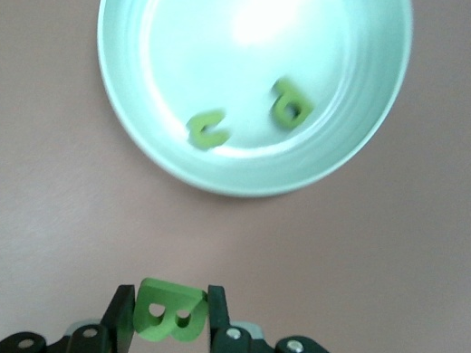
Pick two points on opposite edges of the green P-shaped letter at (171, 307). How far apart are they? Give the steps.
Real size ~ 2.3 cm
Edges: (165, 337), (177, 284)
Size in the image = sqrt((177 - 165)**2 + (337 - 284)**2) = 54 px
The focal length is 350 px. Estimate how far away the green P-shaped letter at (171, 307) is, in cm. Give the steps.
Distance from the camera = focal length * real size / size in the image = 350 * 2.3 / 54 = 14.9 cm
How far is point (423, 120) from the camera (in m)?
0.257
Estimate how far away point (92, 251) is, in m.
0.265
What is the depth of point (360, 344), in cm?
28.2
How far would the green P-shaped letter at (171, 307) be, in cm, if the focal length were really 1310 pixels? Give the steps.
Distance from the camera = focal length * real size / size in the image = 1310 * 2.3 / 54 = 55.8 cm
